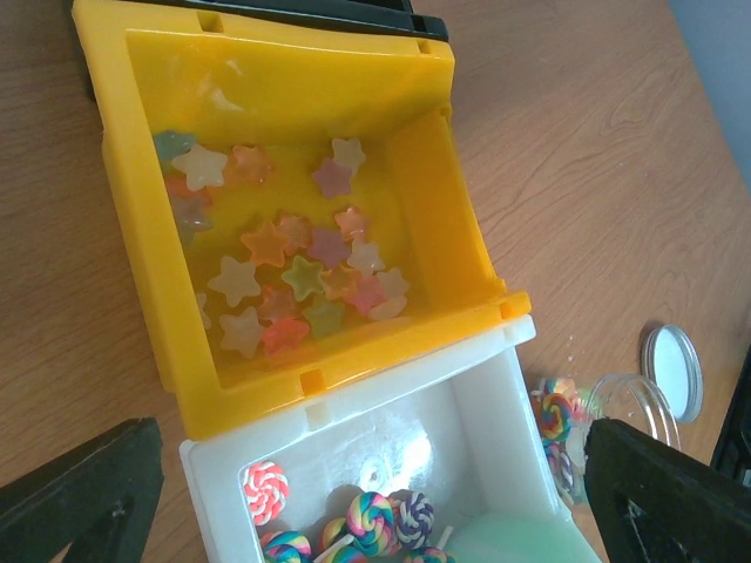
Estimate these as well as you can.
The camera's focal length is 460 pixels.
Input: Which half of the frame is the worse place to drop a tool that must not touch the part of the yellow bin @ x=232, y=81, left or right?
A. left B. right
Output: A. left
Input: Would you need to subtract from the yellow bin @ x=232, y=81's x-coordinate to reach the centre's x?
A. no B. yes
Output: A. no
